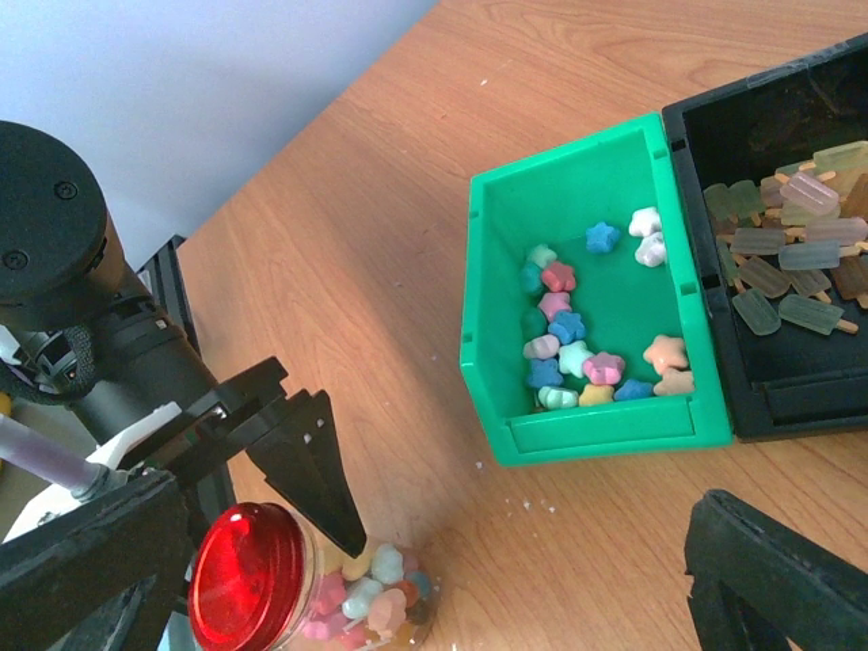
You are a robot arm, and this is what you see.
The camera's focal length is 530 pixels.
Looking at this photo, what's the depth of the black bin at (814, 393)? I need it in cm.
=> Around 22.4cm
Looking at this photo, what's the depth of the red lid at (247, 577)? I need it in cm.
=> Around 22.5cm
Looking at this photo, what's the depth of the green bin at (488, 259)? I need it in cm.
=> Around 32.5cm
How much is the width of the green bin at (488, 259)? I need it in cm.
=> Around 12.0cm
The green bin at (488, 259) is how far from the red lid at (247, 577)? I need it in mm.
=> Around 211mm
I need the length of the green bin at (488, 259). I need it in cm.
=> Around 18.4cm
